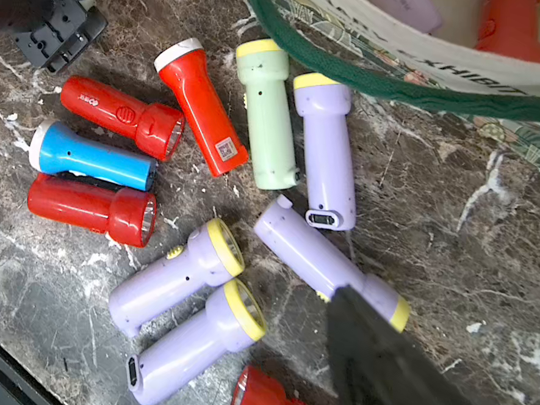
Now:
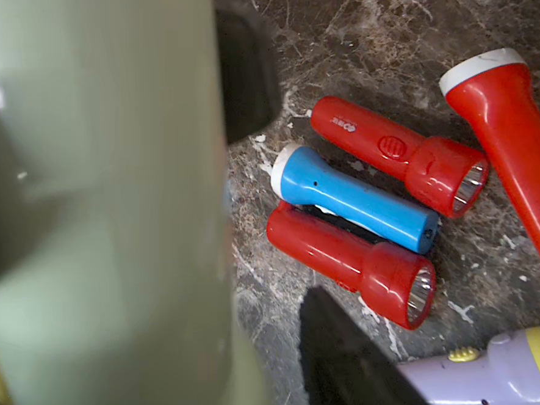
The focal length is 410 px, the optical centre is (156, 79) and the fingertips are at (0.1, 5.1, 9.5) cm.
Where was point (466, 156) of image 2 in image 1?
[172, 115]
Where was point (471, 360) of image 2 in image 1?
[179, 254]
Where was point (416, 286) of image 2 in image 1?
[145, 215]
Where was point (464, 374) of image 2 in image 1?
[176, 264]
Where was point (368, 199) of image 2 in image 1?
[110, 158]
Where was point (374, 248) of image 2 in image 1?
[117, 195]
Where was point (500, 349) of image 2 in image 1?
[193, 241]
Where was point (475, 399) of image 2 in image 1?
[182, 278]
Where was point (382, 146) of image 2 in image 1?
[118, 115]
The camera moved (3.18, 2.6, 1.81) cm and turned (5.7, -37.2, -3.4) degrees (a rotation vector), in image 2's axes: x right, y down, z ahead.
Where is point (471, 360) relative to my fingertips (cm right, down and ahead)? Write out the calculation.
In image 1: (179, 254)
Lens distortion: small
With the camera's turn undone = (179, 254) rotated by (-5.7, 37.2, 3.4) degrees = (499, 382)
Parallax in x = 499 - 471 = 28 px
Pixels from centre = 499 - 156 = 343 px
Depth = (focal length * move right - pixels from centre * move ahead) / parallax = (410 * 3.18 - 343 * 1.81) / 28 = (1303.8 - 620.83) / 28 = 682.97 / 28 = 24.4 cm
Right of the camera ≈ 18.8 cm
Down from the camera ≈ 15.6 cm
Offset = (right, down, depth) - fingertips = (18.8, 15.6, 24.4) - (0.1, 5.1, 9.5) = (18.7, 10.5, 14.9) cm
Would the fingertips close on that exact spot? no
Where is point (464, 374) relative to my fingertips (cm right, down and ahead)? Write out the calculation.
In image 1: (176, 264)
Lens distortion: small
With the camera's turn undone = (176, 264) rotated by (-5.7, 37.2, 3.4) degrees = (494, 394)
Parallax in x = 494 - 464 = 30 px
Pixels from centre = 494 - 156 = 338 px
Depth = (focal length * move right - pixels from centre * move ahead) / parallax = (410 * 3.18 - 338 * 1.81) / 30 = (1303.8 - 611.78) / 30 = 692.02 / 30 = 23.1 cm
Right of the camera ≈ 17.4 cm
Down from the camera ≈ 15.5 cm
Offset = (right, down, depth) - fingertips = (17.4, 15.5, 23.1) - (0.1, 5.1, 9.5) = (17.3, 10.4, 13.6) cm
Would the fingertips close on that exact spot? no
